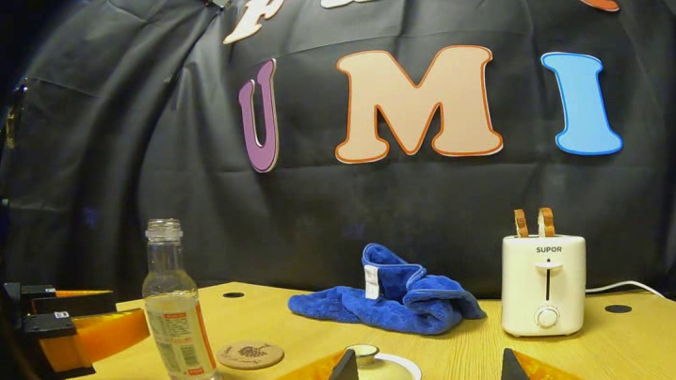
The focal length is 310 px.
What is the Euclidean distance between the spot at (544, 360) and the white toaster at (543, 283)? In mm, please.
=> approx. 123 millimetres
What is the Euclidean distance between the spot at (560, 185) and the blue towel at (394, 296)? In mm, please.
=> approx. 435 millimetres
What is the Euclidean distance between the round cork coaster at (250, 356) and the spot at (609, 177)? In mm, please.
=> approx. 758 millimetres
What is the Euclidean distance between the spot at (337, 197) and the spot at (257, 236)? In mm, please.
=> approx. 274 millimetres
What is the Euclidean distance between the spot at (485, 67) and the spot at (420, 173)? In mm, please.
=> approx. 334 millimetres
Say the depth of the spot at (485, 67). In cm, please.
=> approx. 60.6 centimetres
